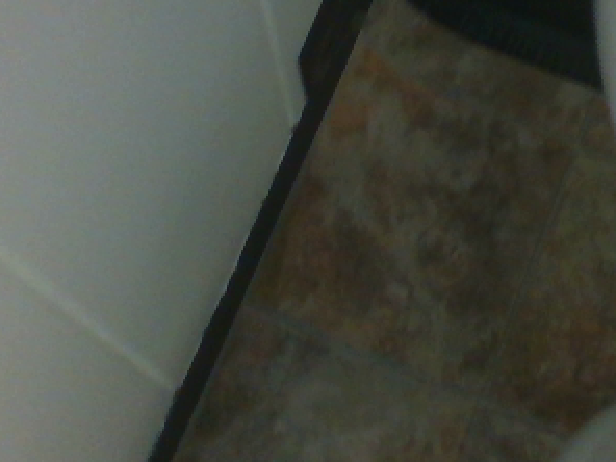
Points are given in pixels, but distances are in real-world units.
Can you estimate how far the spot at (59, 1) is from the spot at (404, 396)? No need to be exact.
about 48 centimeters
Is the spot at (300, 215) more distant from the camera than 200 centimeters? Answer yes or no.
no
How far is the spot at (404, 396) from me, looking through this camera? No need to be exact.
about 88 centimeters
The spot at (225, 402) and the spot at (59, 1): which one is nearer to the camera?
the spot at (59, 1)
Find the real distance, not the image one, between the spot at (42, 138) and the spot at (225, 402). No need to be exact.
about 42 centimeters
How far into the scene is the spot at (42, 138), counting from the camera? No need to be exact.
about 49 centimeters
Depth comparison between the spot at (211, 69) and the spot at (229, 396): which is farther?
the spot at (229, 396)
